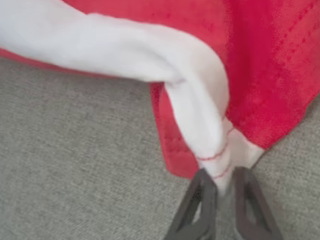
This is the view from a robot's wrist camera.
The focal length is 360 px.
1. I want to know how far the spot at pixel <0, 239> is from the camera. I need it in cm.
15.1 cm.
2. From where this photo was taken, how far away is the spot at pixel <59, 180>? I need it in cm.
14.1 cm.
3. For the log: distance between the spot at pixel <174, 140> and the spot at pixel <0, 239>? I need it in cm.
8.8 cm.
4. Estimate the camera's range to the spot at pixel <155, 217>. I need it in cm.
11.1 cm.
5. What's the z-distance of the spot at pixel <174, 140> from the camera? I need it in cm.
10.8 cm.
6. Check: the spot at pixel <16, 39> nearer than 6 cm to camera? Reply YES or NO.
NO.
